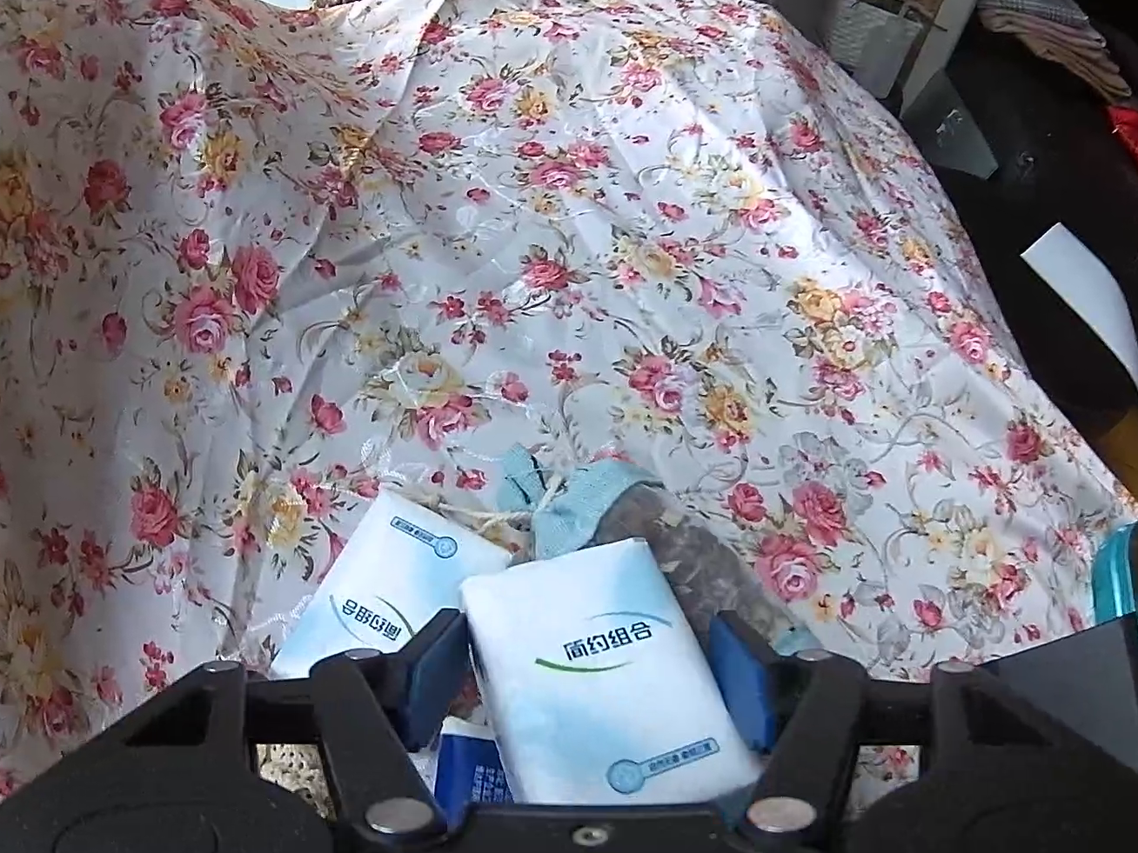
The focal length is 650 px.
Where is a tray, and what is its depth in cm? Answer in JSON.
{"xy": [1135, 556], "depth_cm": 25.0}
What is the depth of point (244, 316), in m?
0.222
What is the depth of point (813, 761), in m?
0.066
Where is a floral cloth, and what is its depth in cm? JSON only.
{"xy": [227, 265], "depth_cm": 22.0}
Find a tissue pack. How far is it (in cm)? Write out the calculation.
Pixel: (599, 689)
Opposite edges: (491, 715), (704, 658)
Apparent size = √((704 − 491)² + (715 − 658)²) = 220 px
Real size ≈ 4.4 cm
Depth = focal length × real size ÷ apparent size = 650 × 4.4 ÷ 220 = 13.0 cm
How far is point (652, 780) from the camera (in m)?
0.110
